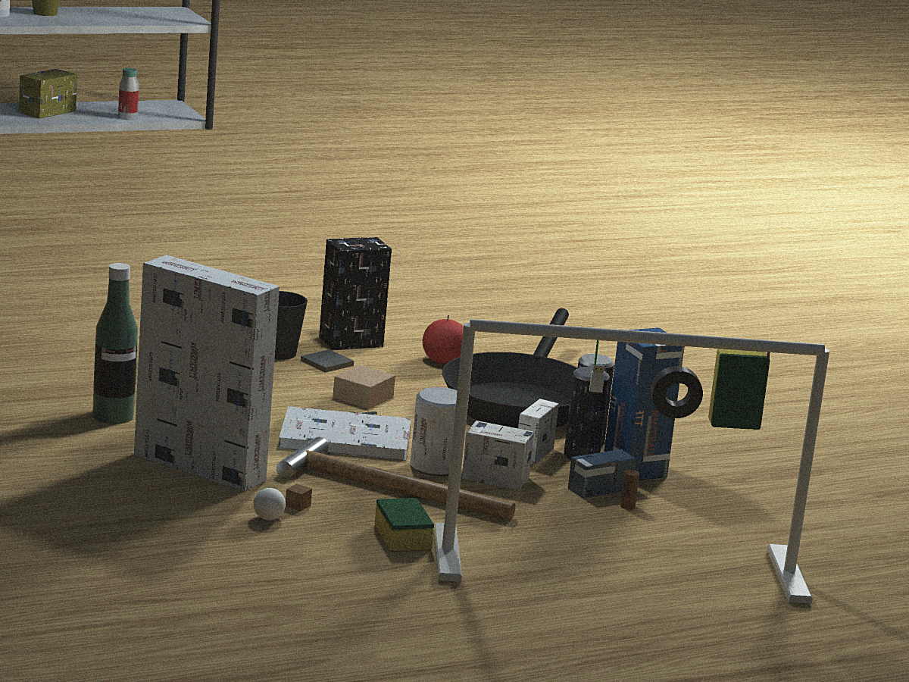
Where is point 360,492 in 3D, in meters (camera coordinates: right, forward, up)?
(-0.129, 3.141, -0.210)

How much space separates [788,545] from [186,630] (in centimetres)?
81.2

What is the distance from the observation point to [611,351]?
12.459 feet

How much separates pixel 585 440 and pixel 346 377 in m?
0.399

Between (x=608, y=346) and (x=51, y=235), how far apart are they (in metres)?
1.054

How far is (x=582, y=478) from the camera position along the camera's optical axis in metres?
3.186

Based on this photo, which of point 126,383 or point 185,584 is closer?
point 185,584

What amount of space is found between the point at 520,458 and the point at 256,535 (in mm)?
418

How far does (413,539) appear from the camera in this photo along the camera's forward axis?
2.968m

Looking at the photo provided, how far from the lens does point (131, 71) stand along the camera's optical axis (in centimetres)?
485.5

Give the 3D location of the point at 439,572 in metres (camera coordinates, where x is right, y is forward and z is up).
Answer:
(-0.019, 2.895, -0.295)

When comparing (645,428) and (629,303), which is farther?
(629,303)

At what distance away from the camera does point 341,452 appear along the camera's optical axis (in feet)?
10.714

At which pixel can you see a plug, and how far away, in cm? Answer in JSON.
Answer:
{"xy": [597, 379], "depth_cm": 289.1}

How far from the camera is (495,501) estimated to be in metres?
3.094

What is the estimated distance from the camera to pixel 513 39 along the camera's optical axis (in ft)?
20.108

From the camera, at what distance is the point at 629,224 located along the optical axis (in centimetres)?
453.0

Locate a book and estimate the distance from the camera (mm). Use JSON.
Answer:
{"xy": [347, 433], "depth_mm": 3299}

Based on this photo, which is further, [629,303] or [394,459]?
[629,303]
